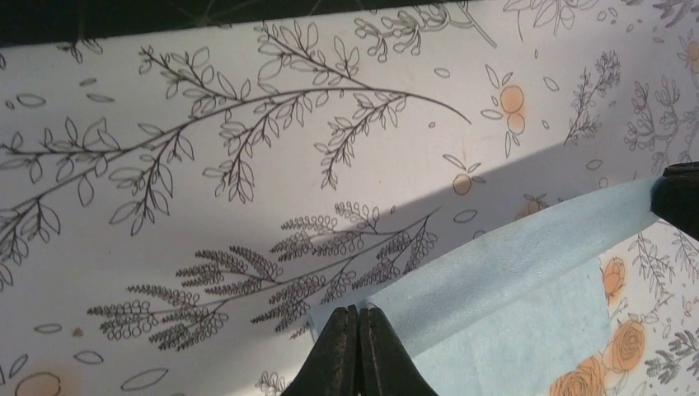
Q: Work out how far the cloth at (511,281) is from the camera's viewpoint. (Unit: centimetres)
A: about 11.5 cm
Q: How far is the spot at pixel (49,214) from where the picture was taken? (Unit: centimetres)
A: about 8.7 cm
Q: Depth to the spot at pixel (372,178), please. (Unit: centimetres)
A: about 12.1 cm
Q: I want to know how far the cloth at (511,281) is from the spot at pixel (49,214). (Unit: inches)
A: about 5.2 in
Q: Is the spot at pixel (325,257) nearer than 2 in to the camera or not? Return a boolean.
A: false
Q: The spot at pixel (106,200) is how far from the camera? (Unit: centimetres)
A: about 9.2 cm
